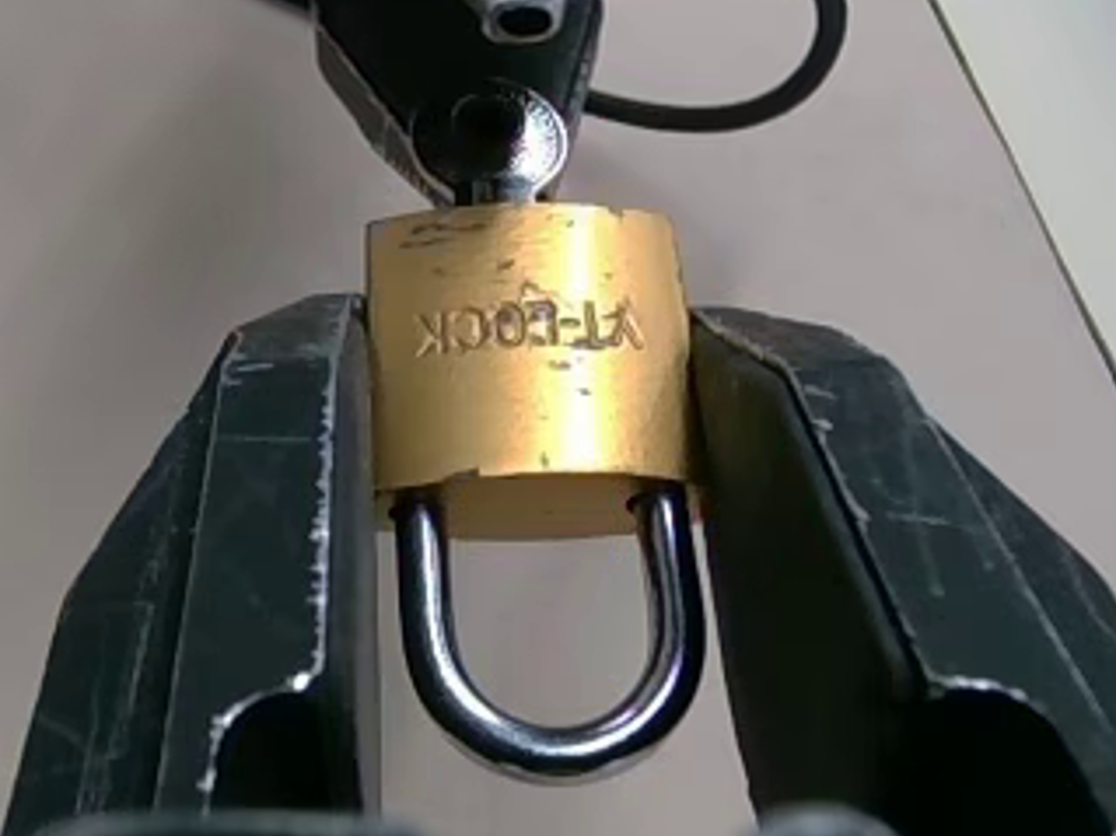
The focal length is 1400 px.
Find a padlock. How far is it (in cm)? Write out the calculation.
Location: (530, 320)
Opposite edges: (523, 203), (548, 779)
Apparent size = √((548 − 523)² + (779 − 203)²) = 577 px
Physical size ≈ 4.2 cm
Depth = focal length × physical size ÷ apparent size = 1400 × 4.2 ÷ 577 = 10.2 cm
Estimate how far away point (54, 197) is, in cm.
24.3
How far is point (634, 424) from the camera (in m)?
0.100
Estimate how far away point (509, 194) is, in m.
0.116
